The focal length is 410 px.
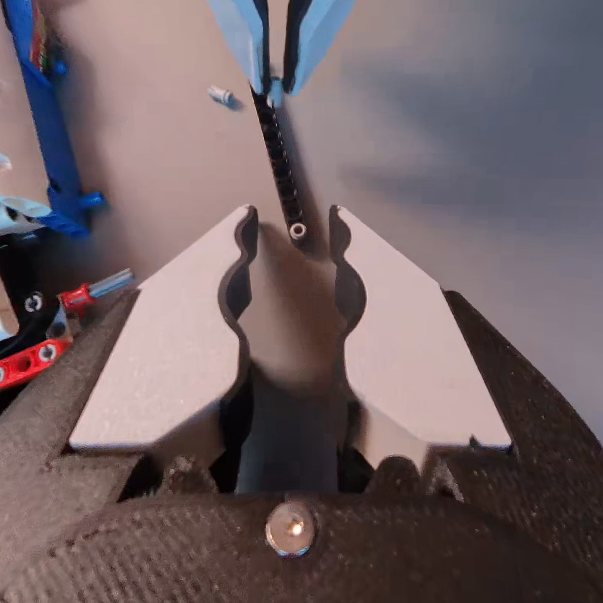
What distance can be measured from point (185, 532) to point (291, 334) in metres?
0.098

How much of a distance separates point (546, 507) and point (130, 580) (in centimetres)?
5.4

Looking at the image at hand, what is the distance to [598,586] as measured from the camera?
54 mm

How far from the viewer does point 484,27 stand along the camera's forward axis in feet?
0.534

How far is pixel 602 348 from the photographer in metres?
0.146

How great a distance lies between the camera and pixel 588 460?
0.066m

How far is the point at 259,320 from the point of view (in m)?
0.150

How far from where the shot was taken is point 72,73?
16.5cm

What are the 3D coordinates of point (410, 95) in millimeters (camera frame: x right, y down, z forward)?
(45, -86, 160)

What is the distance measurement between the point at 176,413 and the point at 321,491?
88 mm

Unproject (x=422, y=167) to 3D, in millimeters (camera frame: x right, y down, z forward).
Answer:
(47, -54, 156)

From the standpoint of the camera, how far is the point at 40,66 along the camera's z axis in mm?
148

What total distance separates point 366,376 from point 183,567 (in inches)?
1.57

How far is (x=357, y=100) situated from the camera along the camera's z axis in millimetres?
160

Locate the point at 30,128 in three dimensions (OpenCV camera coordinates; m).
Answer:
(-0.093, -0.060, 0.131)

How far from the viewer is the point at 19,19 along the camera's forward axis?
0.468 feet
